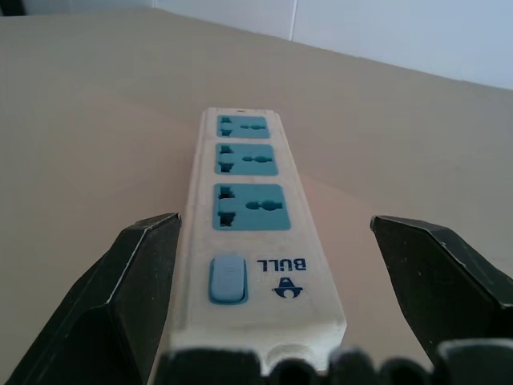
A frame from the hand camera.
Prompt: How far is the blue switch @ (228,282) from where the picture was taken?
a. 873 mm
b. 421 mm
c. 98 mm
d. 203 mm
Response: c. 98 mm

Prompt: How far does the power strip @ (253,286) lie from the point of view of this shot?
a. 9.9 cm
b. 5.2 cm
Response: a. 9.9 cm

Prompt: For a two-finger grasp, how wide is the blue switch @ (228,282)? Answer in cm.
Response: 1.1 cm.

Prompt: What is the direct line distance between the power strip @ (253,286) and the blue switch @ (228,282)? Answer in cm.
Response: 0.8 cm.

